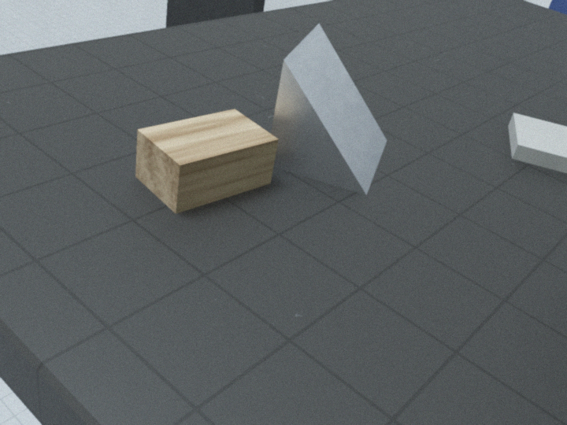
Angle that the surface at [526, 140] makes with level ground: 0°
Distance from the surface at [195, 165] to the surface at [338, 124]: 3 inches
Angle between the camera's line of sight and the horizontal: 34°
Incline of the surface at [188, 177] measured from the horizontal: 90°
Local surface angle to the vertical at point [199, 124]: 90°
